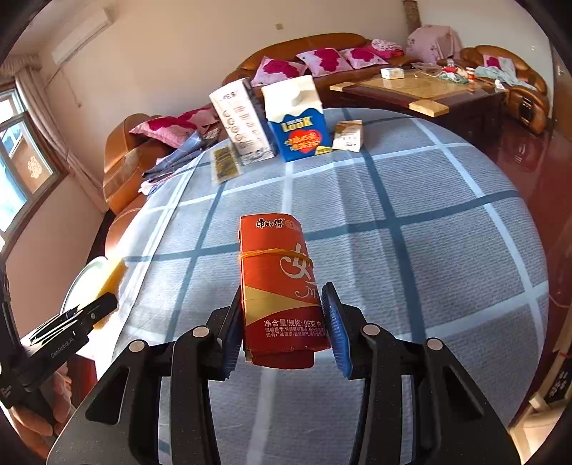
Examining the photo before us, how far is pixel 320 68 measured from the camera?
67.96 inches

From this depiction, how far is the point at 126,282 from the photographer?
241mm

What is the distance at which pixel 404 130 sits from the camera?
0.260m

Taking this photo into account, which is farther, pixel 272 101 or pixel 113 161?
pixel 113 161

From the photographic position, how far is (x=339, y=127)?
0.936ft

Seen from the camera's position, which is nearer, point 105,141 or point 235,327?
point 235,327

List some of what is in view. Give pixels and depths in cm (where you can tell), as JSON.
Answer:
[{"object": "flattened red packet", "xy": [279, 283], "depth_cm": 10.5}, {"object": "rubber band", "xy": [272, 251]}, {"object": "blue box", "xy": [299, 134], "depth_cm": 27.5}, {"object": "small paper packet", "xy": [349, 136], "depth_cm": 27.0}, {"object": "tall white carton", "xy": [243, 122], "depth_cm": 28.6}]

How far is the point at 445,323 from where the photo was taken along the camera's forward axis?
110 mm

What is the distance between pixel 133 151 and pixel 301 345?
145.2 cm

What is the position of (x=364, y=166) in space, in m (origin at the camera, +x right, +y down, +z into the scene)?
(0.096, -0.080, 0.241)

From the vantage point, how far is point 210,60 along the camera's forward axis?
1.827m

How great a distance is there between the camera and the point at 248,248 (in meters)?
0.120

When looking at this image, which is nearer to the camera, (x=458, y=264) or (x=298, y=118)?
(x=458, y=264)

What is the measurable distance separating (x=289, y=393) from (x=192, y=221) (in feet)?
0.788

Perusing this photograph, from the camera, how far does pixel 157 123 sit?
3.963 ft

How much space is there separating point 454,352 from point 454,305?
0.111 ft

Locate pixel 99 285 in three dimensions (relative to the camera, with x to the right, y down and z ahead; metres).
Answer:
(-0.183, 0.051, 0.160)

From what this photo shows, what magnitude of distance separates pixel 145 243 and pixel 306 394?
0.294 meters
